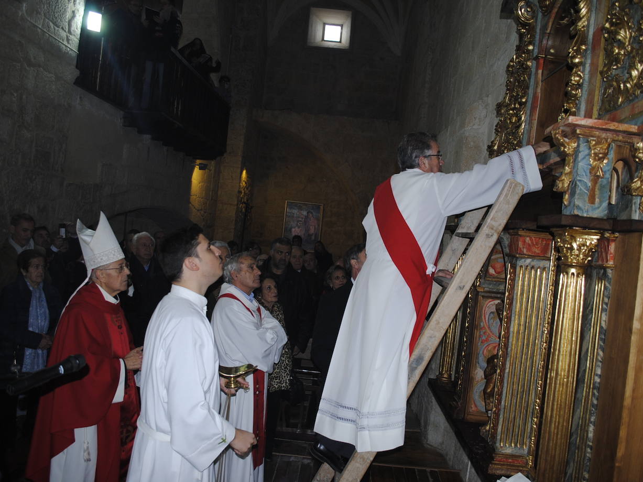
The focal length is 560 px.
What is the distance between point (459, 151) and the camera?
16.2 ft

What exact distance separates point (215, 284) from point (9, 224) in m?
2.42

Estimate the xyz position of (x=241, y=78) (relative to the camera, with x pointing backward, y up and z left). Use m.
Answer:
(-13.01, 3.75, 1.84)

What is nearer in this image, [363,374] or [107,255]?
[363,374]

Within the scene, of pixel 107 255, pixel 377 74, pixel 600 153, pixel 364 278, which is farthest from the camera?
pixel 377 74

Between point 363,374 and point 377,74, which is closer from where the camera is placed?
point 363,374

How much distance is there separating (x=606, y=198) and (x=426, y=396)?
342 cm

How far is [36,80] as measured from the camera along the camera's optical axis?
5.67m

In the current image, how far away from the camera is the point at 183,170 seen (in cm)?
1095

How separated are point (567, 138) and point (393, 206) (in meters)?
0.77

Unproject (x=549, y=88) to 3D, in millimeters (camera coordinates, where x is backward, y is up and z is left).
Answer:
(-3080, 828, -1239)

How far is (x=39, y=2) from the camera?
558 centimetres

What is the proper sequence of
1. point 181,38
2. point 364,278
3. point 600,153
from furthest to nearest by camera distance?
point 181,38
point 364,278
point 600,153

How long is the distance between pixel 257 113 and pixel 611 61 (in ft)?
40.4

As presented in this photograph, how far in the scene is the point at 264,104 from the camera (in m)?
15.4

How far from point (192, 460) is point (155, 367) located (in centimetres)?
39

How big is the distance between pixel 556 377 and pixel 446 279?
60 cm

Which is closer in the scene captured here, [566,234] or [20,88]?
[566,234]

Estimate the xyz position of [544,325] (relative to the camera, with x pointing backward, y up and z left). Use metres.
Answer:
(-2.58, -0.38, -1.02)

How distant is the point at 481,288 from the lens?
146 inches

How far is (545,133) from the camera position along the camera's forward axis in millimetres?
2416

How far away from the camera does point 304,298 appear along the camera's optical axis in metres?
5.88

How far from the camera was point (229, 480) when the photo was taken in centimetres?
343
